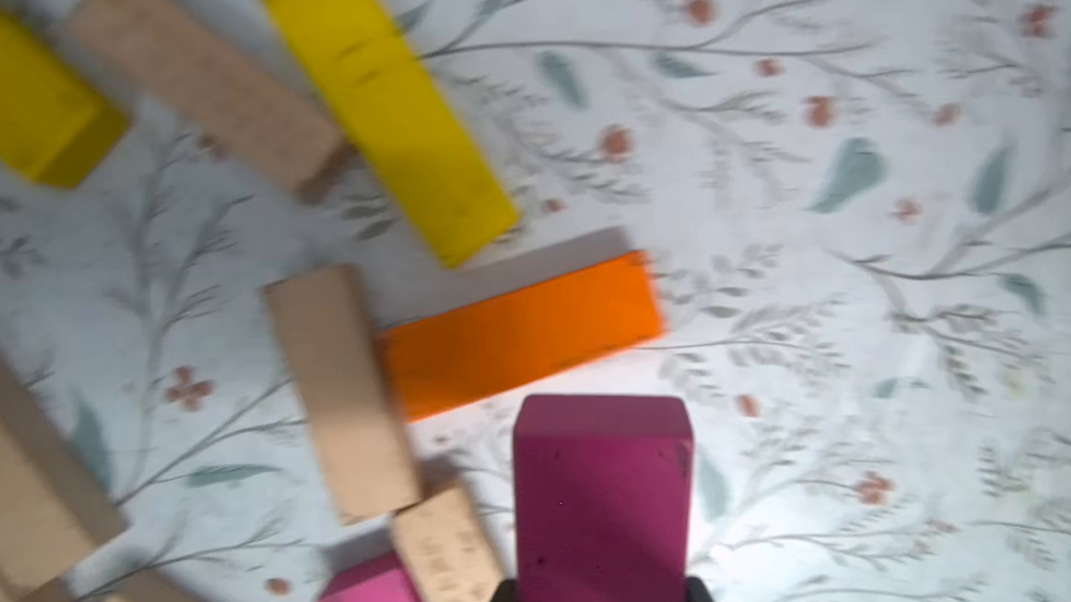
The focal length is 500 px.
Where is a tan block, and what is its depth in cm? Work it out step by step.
Pixel: (314, 302)
Opposite edges: (305, 274), (382, 513)
Size in pixels = √((382 - 305)² + (513 - 274)²) = 251 px
Actual size ≈ 7.3 cm
Depth = focal length × actual size / size in pixels = 500 × 7.3 / 251 = 14.5 cm
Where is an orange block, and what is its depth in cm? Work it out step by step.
Pixel: (486, 348)
Opposite edges: (389, 379), (653, 295)
Size in pixels = √((653 - 389)² + (379 - 295)²) = 277 px
Actual size ≈ 8.7 cm
Depth = focal length × actual size / size in pixels = 500 × 8.7 / 277 = 15.7 cm
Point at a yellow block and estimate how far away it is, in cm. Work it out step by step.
Pixel: (373, 81)
Opposite edges: (348, 135), (431, 81)
Size in pixels = √((431 - 348)² + (135 - 81)²) = 99 px
Actual size ≈ 2.9 cm
Depth = focal length × actual size / size in pixels = 500 × 2.9 / 99 = 14.6 cm
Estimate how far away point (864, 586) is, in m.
0.196
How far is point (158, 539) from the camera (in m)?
0.162
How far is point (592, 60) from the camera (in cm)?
16.9
